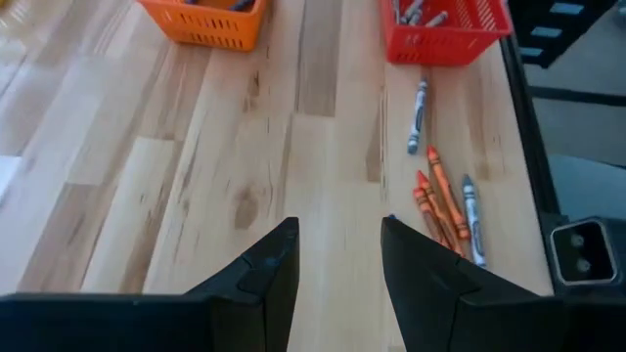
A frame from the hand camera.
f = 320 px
Which way, left or right, is the correct direction to pan the camera to centre the orange tray located at x=201, y=23?
Answer:
left
Where, left or right, would the orange tray located at x=201, y=23 be in a left-right mirrored copy of the picture?
Answer:
right
A stop to keep the grey-blue crayon located at x=472, y=214 from being shoved away by the gripper should go on which side of the grey-blue crayon located at x=472, y=214, left or right, in the camera's view?
Answer:
right
